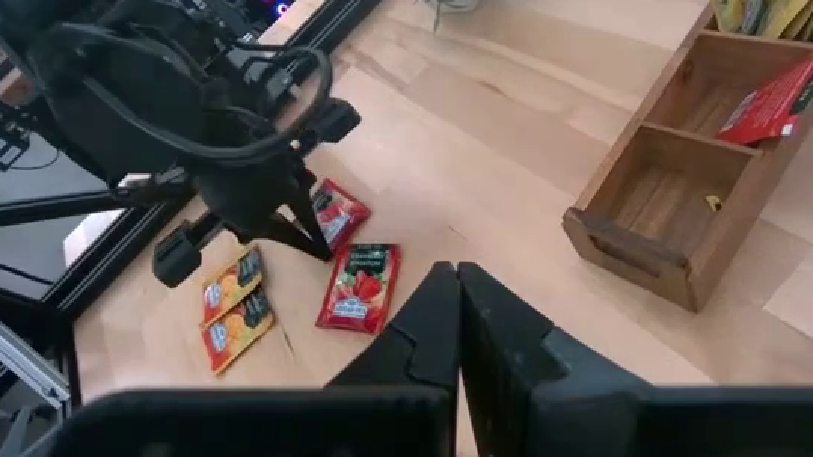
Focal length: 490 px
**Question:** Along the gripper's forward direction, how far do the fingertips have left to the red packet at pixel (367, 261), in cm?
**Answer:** I'd say 27.6 cm.

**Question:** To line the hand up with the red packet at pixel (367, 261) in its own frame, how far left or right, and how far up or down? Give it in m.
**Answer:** The gripper should go 0.054 m left and 0.136 m down.

